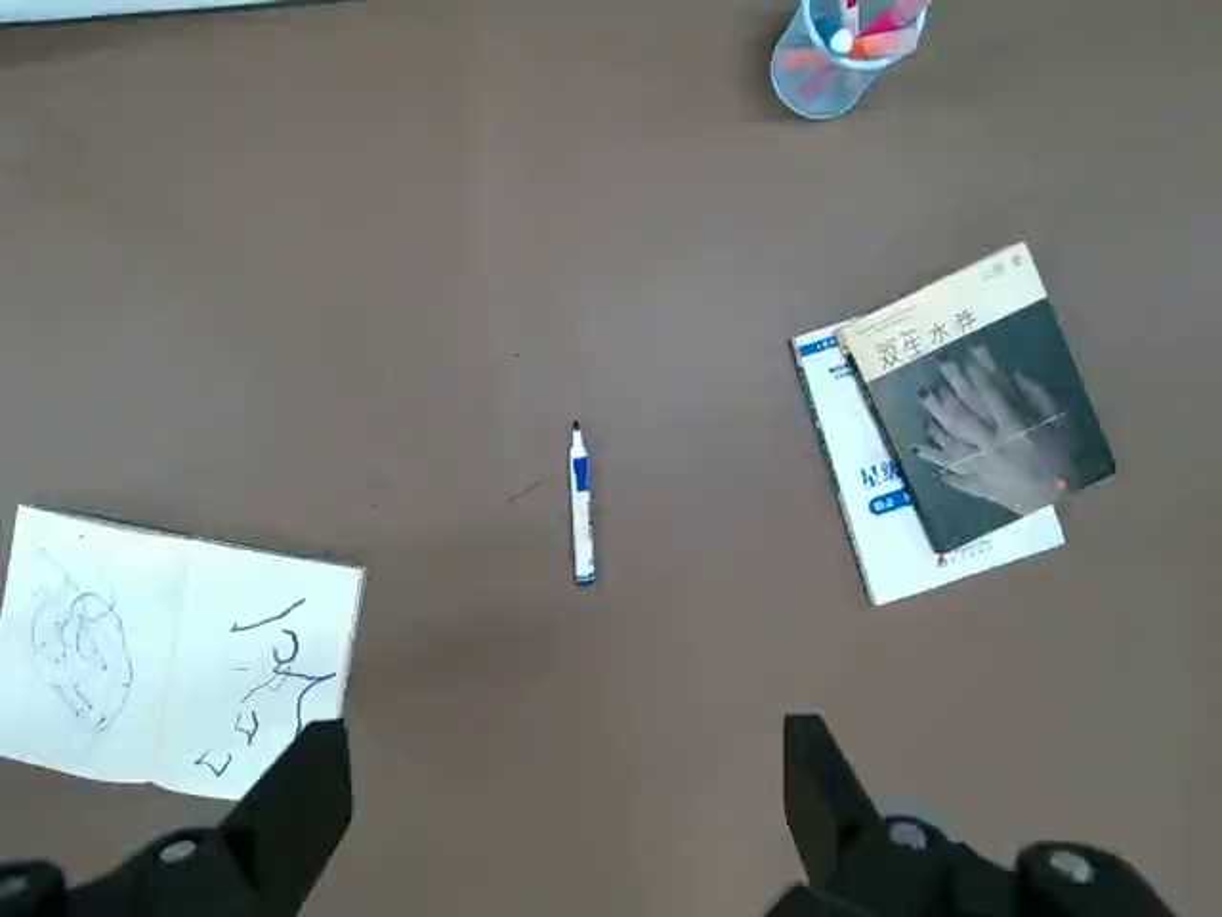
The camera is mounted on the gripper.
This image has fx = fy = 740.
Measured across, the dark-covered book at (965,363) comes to 16.4 centimeters.
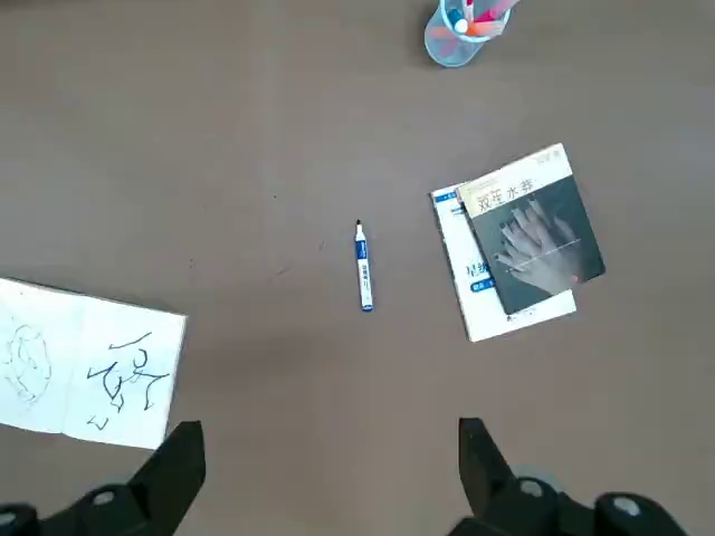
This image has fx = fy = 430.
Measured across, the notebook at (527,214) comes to 16.5 centimeters.
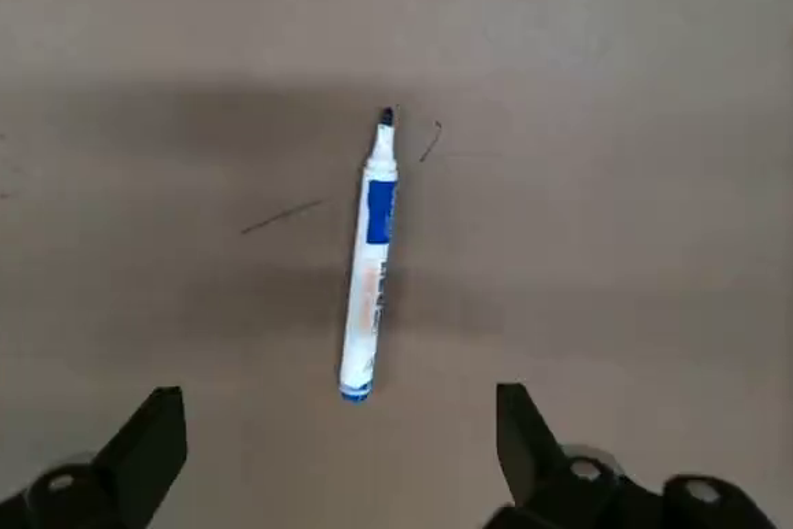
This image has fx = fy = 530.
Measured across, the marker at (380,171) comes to 1.5 centimeters.
